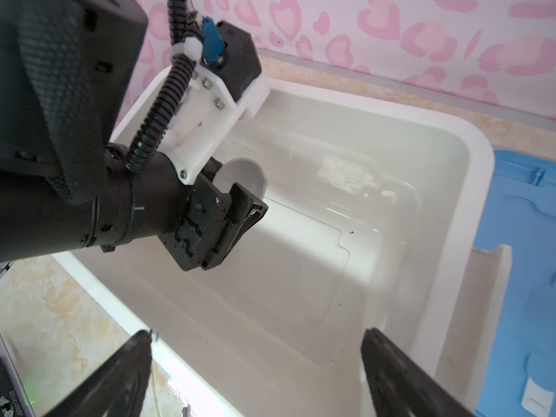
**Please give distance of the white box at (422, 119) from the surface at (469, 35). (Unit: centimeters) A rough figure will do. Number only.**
27

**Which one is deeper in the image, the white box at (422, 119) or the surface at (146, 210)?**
white box at (422, 119)

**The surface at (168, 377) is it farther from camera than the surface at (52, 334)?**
No.

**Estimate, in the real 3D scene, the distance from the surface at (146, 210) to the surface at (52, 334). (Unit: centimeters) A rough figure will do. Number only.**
41

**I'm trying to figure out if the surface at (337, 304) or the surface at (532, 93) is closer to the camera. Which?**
surface at (337, 304)

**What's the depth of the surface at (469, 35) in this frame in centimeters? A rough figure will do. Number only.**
34

